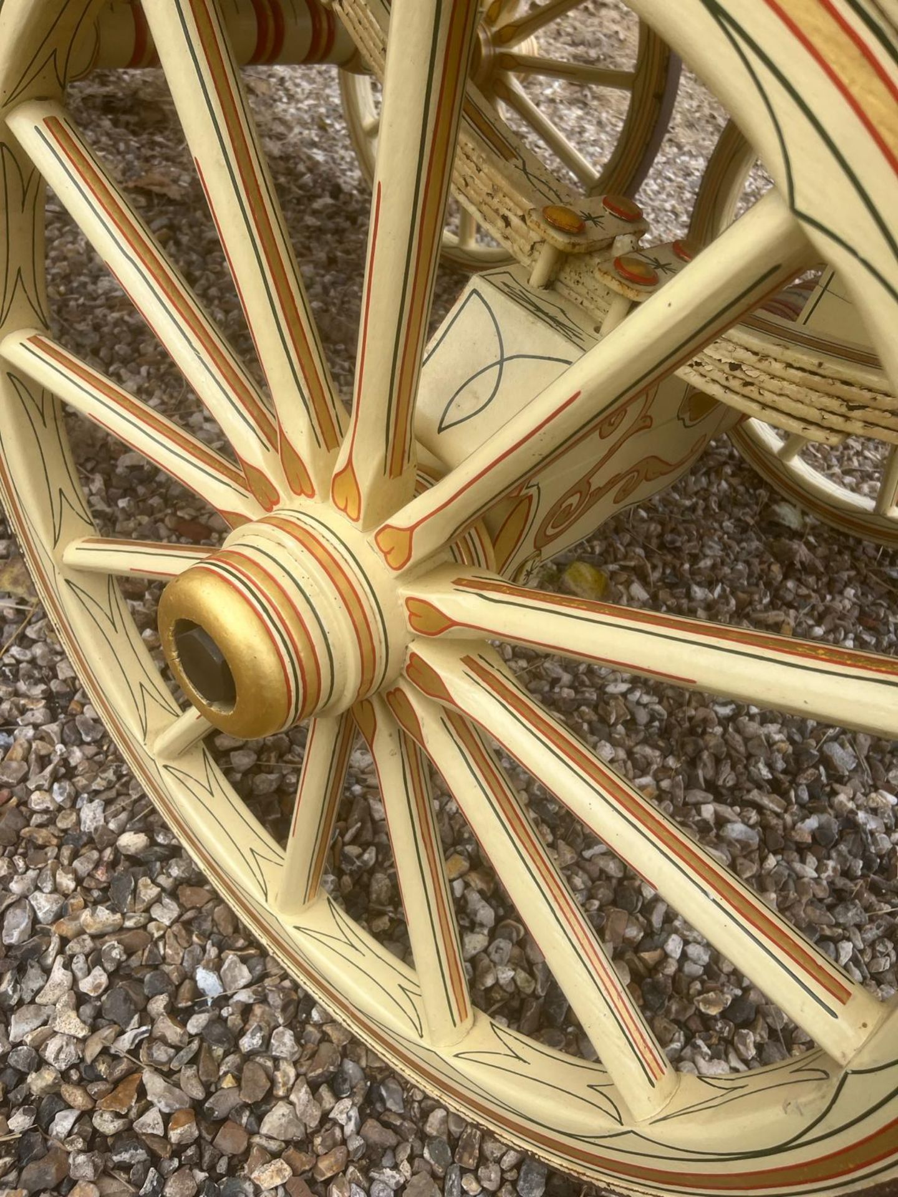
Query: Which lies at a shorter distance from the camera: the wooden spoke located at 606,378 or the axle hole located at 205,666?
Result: It looks like the wooden spoke is nearer.
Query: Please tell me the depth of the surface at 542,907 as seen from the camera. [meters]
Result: Approximately 1.209 metres.
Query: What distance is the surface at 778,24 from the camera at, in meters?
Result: 0.813 metres or so.
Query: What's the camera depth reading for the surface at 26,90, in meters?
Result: Roughly 1.306 metres from the viewpoint.
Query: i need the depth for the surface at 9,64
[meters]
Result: Its depth is about 1.267 metres.
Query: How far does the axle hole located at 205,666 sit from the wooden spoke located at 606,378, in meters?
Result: I get 0.415 metres.
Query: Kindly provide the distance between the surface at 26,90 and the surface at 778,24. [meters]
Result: That's roughly 0.761 metres.
